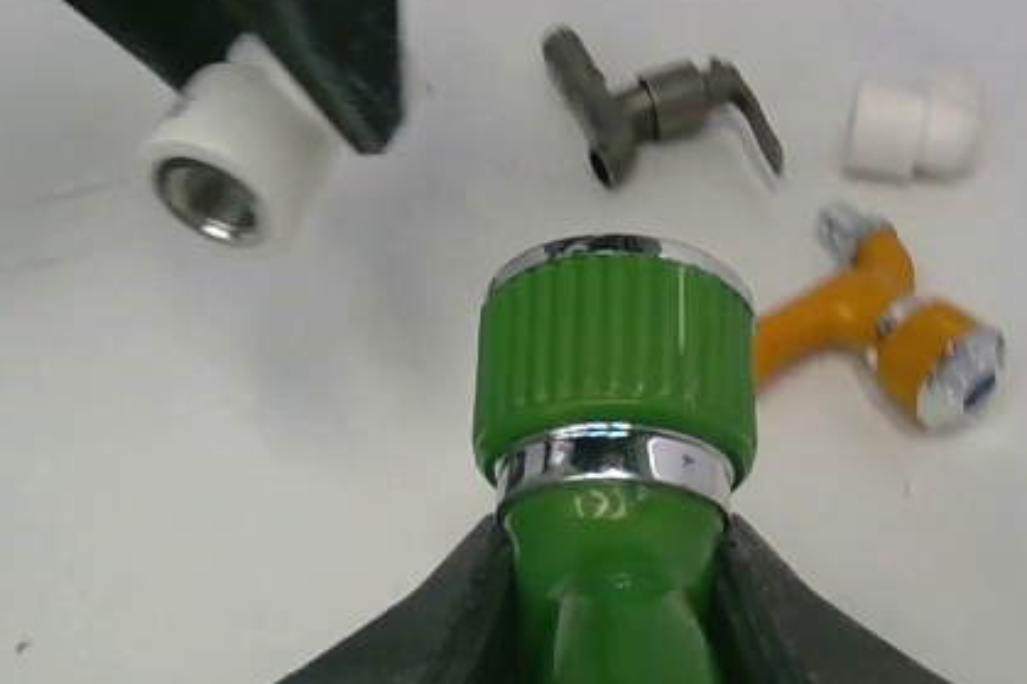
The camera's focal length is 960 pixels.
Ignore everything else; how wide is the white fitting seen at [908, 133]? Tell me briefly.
The estimated width of the white fitting seen at [908, 133] is 36 millimetres.

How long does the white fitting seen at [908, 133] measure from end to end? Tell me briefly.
End to end, the white fitting seen at [908, 133] spans about 55 millimetres.

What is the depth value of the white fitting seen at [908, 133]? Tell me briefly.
The distance from the camera to the white fitting seen at [908, 133] is 392 millimetres.

